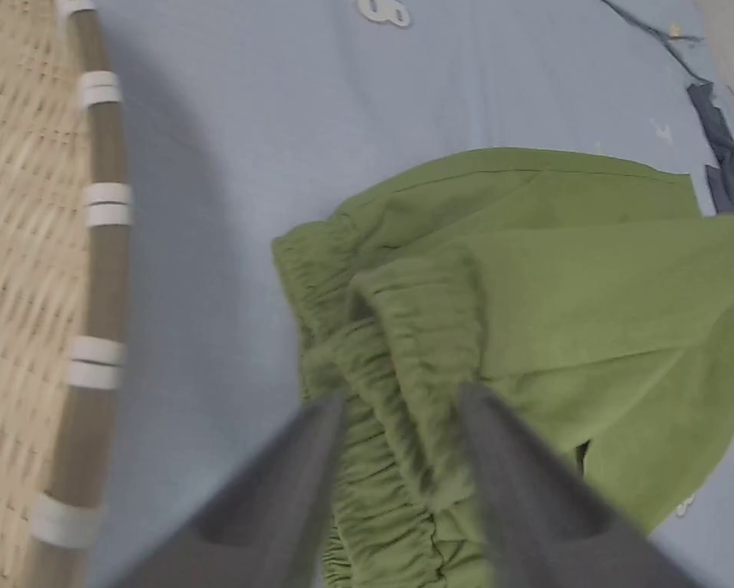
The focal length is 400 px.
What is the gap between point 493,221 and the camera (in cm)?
20.5

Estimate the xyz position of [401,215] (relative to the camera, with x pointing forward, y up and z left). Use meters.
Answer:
(0.176, 0.035, -0.015)

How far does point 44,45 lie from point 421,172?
163 mm

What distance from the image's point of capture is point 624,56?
1.299 feet

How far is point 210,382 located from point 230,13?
17.3cm

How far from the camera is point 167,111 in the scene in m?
0.14

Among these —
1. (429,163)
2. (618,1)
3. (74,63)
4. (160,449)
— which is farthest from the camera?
(618,1)

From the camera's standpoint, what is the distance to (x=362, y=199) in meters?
0.17

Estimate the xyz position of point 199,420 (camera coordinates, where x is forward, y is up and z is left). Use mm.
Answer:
(138, -46, 59)

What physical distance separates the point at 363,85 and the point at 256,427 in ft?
0.56

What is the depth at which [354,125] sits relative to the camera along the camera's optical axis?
0.19 m

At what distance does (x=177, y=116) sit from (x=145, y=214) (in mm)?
45

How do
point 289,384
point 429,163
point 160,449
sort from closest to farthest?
point 160,449
point 289,384
point 429,163

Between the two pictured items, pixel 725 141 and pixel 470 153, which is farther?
pixel 725 141

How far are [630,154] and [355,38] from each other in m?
0.31

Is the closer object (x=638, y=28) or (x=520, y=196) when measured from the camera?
(x=520, y=196)

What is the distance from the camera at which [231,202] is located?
6.04 inches

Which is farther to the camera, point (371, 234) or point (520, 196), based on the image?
point (520, 196)

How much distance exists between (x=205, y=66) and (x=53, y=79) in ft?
0.24

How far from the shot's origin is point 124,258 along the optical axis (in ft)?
0.24

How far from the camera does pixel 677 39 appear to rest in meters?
0.51

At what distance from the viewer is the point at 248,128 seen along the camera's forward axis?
0.16 meters

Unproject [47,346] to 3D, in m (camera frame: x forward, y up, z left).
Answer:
(0.110, -0.022, 0.102)
